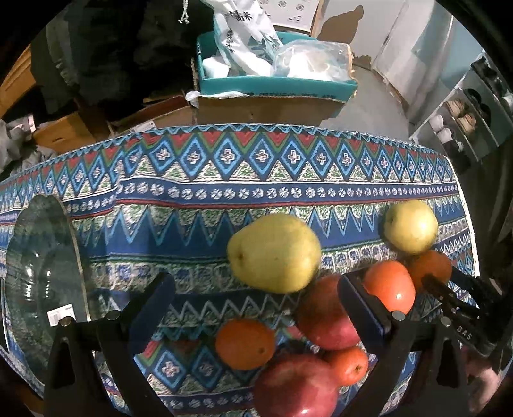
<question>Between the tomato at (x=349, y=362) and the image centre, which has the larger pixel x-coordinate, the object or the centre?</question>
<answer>The object.</answer>
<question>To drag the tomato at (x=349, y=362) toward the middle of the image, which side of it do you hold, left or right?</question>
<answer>Left.</answer>
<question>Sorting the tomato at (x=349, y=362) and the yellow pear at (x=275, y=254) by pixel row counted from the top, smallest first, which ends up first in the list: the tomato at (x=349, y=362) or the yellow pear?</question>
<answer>The yellow pear.</answer>
